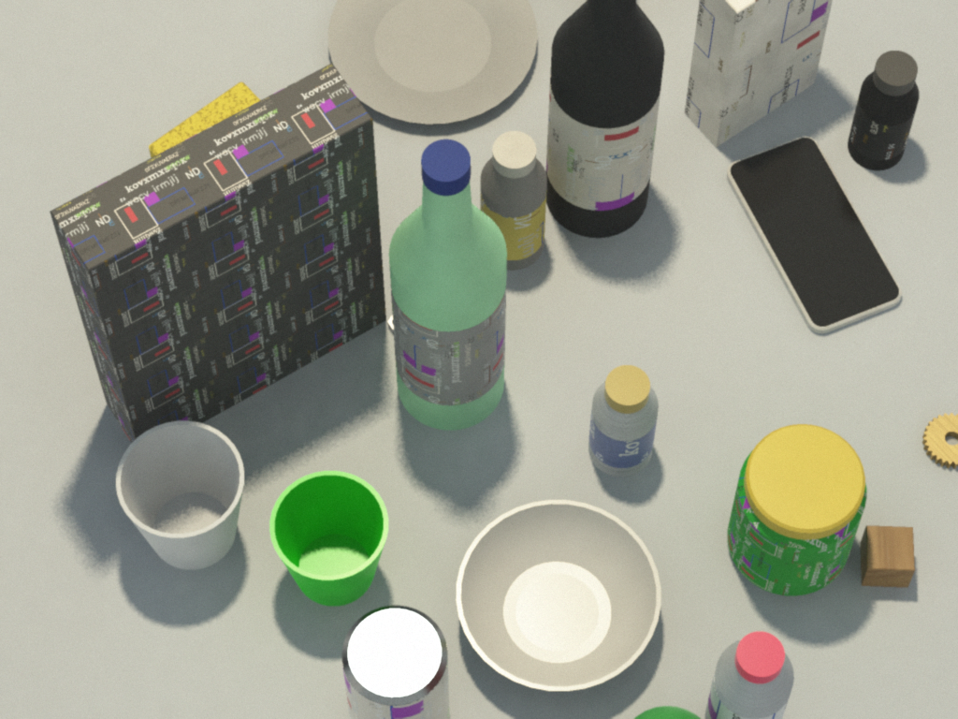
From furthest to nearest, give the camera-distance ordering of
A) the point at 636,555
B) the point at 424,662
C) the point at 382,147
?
the point at 382,147
the point at 636,555
the point at 424,662

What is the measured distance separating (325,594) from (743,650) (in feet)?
0.951

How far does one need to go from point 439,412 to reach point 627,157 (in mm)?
219

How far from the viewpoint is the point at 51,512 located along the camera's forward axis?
1768mm

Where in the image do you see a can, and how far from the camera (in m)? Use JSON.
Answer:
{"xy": [396, 666], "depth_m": 1.588}

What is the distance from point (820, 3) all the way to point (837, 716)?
504 millimetres

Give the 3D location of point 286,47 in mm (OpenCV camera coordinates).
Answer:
(-146, -237, 1941)

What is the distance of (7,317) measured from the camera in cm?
183.6

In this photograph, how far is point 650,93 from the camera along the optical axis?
67.60 inches

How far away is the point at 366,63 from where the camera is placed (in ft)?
6.311

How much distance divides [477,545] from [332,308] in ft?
0.643

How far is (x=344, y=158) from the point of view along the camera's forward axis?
161.4 centimetres

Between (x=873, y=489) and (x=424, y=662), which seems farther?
(x=873, y=489)

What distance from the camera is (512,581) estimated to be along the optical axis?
1.740 m

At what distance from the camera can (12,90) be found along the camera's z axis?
1.923 m

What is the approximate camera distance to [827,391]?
1.810 meters

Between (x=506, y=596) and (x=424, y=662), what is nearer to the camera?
(x=424, y=662)

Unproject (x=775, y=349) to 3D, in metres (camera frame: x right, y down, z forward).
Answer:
(0.211, -0.007, 1.825)
